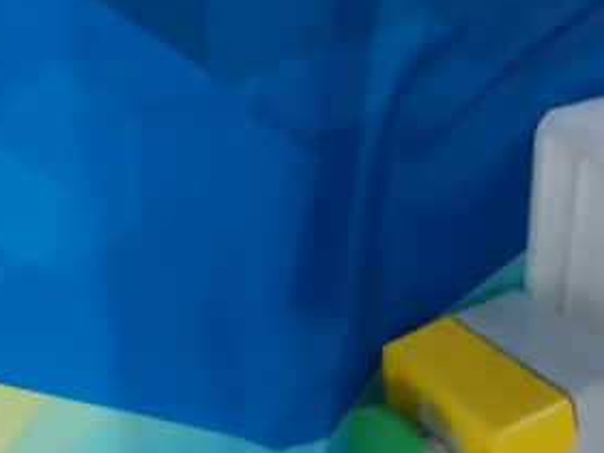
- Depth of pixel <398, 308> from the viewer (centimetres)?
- 39.0 centimetres.
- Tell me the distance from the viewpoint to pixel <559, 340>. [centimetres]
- 38.1 centimetres.
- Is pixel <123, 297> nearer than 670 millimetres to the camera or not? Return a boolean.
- True
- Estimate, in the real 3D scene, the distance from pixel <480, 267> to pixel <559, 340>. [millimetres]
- 44 millimetres.
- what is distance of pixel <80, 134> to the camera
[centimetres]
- 29.9 centimetres.
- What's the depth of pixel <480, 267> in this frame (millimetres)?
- 404 millimetres.
